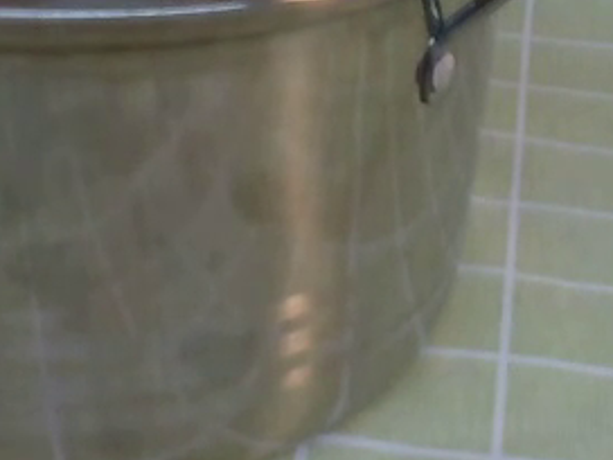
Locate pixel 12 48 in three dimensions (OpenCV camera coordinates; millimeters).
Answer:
(-53, -32, 257)

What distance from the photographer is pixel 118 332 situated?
305mm

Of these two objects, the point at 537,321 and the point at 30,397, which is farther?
the point at 537,321

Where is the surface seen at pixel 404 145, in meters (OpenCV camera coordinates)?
(0.023, -0.020, 0.316)

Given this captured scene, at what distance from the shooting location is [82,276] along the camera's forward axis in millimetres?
294

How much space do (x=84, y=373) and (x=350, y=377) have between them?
0.073 meters

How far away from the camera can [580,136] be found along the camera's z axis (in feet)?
1.610

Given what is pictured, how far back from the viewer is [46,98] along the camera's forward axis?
0.265 m

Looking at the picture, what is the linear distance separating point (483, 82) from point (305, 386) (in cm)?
8.9

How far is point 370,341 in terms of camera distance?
0.349 m

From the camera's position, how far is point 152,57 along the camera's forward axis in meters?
0.264

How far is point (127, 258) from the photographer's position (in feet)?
0.963

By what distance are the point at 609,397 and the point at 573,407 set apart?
0.012 metres

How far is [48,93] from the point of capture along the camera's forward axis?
26.5 cm

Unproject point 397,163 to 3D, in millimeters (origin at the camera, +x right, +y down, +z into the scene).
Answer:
(21, -16, 318)

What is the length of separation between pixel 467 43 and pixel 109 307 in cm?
9.9

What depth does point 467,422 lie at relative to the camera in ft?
1.194

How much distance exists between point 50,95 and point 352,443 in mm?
135

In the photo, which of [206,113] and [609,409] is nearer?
[206,113]

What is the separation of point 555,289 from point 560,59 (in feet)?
0.498

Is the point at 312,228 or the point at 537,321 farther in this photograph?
the point at 537,321
